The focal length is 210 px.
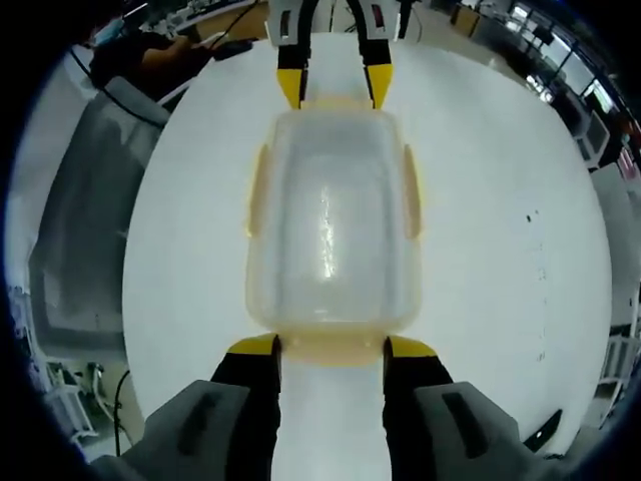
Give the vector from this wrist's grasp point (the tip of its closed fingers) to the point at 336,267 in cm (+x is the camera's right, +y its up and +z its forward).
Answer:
(-0.5, 3.5, 6.2)

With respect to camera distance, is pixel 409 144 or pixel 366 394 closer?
pixel 366 394

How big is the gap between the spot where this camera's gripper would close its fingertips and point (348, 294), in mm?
57

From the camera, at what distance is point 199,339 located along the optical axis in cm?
17.4

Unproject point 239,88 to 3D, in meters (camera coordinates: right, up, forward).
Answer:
(-0.149, 0.258, 0.260)

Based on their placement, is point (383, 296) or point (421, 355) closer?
point (421, 355)

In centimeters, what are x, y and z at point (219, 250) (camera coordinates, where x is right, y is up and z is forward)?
(-11.1, -0.6, 19.6)

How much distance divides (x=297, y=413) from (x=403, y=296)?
0.155 m

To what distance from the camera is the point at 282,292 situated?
18.5cm

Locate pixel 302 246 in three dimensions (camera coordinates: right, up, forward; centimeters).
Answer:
(-2.4, -0.2, 19.6)

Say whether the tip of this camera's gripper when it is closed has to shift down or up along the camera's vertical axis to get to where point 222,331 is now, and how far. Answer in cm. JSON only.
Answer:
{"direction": "down", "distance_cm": 3.0}

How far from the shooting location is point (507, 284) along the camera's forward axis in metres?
0.182

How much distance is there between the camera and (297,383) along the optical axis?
16.6cm

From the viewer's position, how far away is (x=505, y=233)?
7.75 inches

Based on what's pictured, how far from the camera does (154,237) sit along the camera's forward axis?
0.658 feet

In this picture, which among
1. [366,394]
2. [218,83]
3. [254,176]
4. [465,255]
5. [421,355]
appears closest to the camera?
[421,355]

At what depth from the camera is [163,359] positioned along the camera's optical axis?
16.6cm

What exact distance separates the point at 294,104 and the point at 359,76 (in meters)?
0.196

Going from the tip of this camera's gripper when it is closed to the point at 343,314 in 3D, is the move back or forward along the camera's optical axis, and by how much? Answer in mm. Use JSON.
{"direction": "forward", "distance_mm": 46}

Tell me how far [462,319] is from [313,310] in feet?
0.492

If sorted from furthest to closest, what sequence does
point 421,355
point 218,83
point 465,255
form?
point 218,83
point 465,255
point 421,355

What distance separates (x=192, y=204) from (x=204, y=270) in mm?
81

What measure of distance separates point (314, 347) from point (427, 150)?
0.242 meters

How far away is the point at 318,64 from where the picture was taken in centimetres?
27.0

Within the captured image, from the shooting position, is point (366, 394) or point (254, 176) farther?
point (254, 176)

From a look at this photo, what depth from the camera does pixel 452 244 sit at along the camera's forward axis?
0.195m

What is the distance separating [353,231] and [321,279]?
5.3 cm
